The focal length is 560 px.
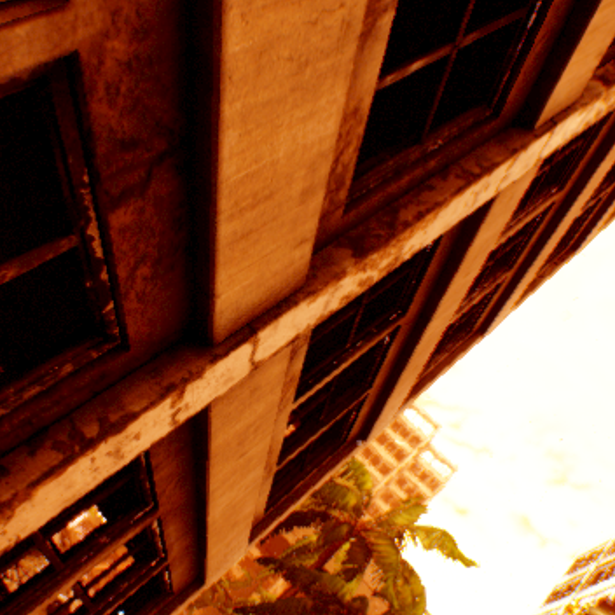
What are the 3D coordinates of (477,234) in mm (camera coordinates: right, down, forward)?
(1430, -616, 5199)

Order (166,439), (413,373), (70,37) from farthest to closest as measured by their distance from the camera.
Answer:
1. (413,373)
2. (166,439)
3. (70,37)

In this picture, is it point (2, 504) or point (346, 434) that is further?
point (346, 434)

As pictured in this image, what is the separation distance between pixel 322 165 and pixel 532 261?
6.79 m

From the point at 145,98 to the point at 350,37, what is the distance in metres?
0.81

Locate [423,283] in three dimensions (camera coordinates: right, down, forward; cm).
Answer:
(103, -20, 547)

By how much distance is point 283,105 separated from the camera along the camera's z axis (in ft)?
6.63

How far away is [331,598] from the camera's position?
15677 millimetres

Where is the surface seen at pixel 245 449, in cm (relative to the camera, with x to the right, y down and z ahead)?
(-51, 111, 425)

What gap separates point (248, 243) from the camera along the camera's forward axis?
7.93 ft

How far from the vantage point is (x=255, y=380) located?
3476 millimetres

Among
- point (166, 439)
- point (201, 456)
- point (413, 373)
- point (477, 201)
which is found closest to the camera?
point (166, 439)

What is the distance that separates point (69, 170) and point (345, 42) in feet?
3.51

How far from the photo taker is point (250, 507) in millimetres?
5641

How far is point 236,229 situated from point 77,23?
1022mm

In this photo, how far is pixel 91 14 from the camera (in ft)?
4.59

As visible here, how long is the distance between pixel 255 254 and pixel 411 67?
4.20 ft

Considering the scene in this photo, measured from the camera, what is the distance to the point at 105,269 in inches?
82.4

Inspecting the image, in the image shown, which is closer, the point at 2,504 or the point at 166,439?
the point at 2,504

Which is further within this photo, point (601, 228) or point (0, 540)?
point (601, 228)

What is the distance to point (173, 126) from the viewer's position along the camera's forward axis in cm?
185

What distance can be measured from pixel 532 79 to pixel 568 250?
8049 millimetres

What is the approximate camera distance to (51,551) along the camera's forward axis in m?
3.33
